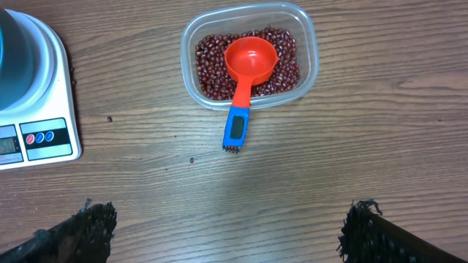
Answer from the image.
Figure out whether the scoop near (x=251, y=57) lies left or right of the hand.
Right!

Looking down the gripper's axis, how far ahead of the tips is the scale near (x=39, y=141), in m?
Around 0.228 meters forward.

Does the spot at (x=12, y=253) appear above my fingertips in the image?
No.

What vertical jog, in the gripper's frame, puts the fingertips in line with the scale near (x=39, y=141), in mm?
Move 84 millimeters down.

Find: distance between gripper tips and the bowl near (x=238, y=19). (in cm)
Distance is 25.9 centimeters.

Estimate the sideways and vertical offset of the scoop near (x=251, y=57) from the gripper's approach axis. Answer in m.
The gripper should go 0.024 meters right and 0.029 meters up.

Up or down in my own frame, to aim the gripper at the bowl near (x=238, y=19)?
For pointing at the bowl near (x=238, y=19), the required vertical shift in the gripper's frame is up.

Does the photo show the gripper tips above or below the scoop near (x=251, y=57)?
In the photo, the gripper tips are below the scoop near (x=251, y=57).

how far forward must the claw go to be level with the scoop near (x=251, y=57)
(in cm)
25.4 centimeters forward.

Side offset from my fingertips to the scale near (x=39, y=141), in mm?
Just about 279 millimeters left.

